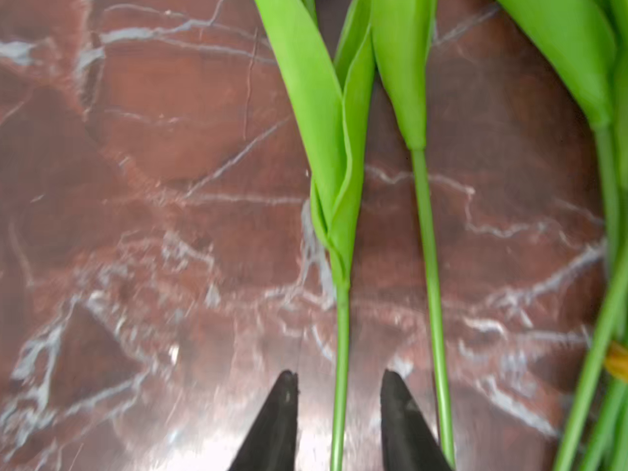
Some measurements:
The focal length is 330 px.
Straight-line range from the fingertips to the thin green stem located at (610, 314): 0.10 metres.
